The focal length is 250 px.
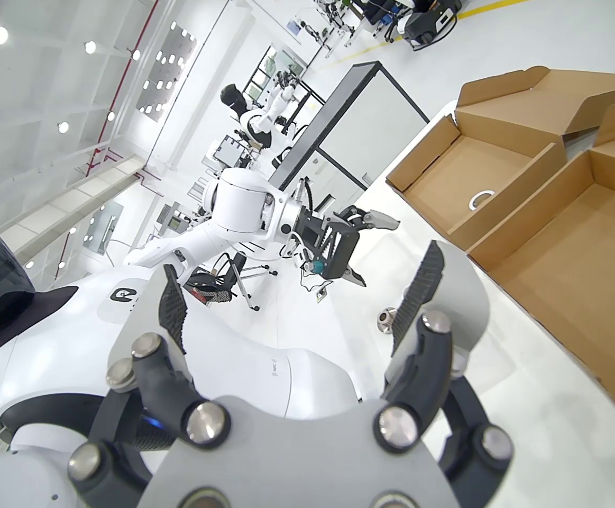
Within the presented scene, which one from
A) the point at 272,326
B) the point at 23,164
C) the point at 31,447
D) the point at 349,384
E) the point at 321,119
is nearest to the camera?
the point at 31,447

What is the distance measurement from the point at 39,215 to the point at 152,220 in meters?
1.977

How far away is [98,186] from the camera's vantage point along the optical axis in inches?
202.72

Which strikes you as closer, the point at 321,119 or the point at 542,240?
the point at 542,240

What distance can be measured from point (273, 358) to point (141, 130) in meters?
7.015

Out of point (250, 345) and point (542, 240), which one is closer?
point (542, 240)

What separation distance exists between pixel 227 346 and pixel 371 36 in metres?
5.061

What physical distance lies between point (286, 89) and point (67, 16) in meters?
4.587

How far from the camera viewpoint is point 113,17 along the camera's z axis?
413.0cm

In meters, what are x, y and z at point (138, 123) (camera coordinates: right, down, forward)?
(-3.849, -2.952, 5.546)

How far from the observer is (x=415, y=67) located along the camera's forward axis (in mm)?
2707

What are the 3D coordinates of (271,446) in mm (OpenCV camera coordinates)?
(-8, 42, 55)

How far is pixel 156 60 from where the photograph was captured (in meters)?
4.998

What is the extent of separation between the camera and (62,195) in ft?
15.472

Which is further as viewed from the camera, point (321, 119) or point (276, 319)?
point (276, 319)

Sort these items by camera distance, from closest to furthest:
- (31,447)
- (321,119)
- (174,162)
(31,447) → (321,119) → (174,162)

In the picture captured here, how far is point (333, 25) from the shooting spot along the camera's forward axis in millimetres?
4147

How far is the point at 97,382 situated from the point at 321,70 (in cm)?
588.9

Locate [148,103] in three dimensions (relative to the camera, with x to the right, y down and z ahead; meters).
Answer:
(-3.495, -3.277, 5.339)

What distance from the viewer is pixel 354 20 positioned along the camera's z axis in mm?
3939

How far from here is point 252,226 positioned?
0.389 metres

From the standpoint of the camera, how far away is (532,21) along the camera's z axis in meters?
1.569

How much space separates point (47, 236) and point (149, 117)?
3.211 meters
